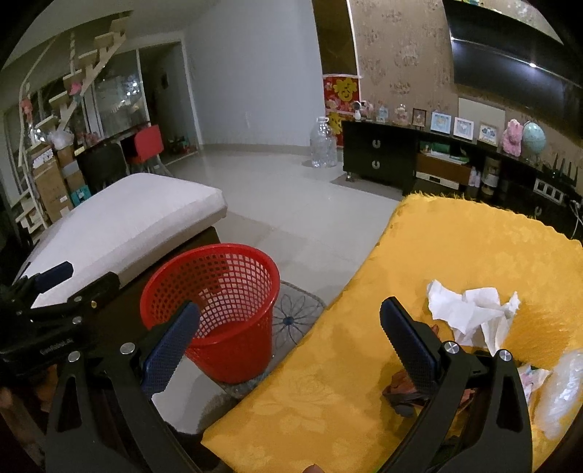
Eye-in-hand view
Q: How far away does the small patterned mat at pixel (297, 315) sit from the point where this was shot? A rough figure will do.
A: 18 inches.
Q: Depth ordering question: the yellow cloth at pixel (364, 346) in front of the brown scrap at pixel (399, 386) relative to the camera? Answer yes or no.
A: No.
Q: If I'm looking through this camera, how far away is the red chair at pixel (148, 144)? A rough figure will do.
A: 72 inches.
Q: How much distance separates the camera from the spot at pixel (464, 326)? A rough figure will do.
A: 7 inches.
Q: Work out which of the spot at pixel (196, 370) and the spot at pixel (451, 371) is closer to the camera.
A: The spot at pixel (451, 371).
